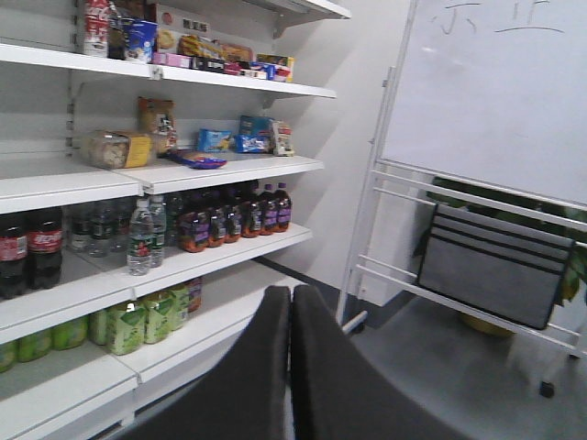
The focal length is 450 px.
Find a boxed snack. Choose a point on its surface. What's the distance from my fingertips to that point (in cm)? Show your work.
Where the fingertips would meet: at (292, 318), depth ≈ 12.0 cm
Boxed snack: at (111, 150), depth ≈ 118.2 cm
Forward = object depth - fingertip depth = 118.2 - 12.0 = 106.2 cm
Right of the fingertips ≈ -46.5 cm
Down from the fingertips ≈ -17.1 cm
Distance = √(forward² + right² + down²) = √(106.2² + (-46.5)² + (-17.1)²) = 117.2 cm
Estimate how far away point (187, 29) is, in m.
1.345
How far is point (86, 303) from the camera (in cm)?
116.0
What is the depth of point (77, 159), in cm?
124.7
